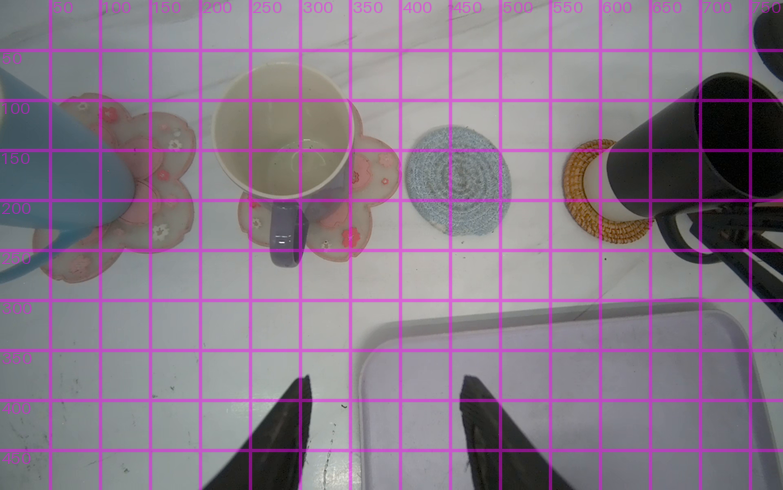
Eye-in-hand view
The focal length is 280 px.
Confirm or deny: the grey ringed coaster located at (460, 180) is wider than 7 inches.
no
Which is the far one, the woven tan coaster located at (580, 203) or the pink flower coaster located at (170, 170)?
the woven tan coaster
